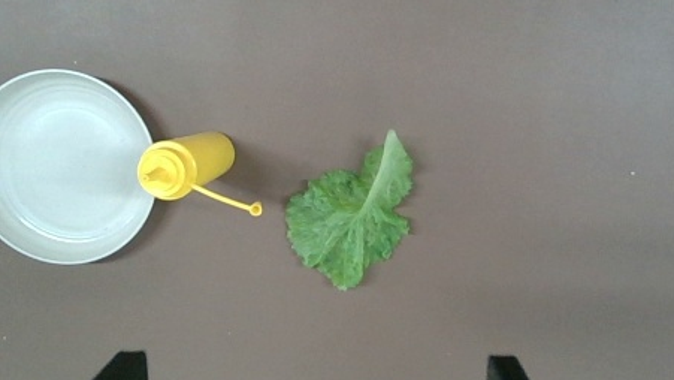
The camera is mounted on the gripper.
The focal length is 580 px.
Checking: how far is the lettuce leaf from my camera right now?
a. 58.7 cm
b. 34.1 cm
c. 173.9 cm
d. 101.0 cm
a. 58.7 cm
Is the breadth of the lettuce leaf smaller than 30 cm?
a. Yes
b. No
a. Yes
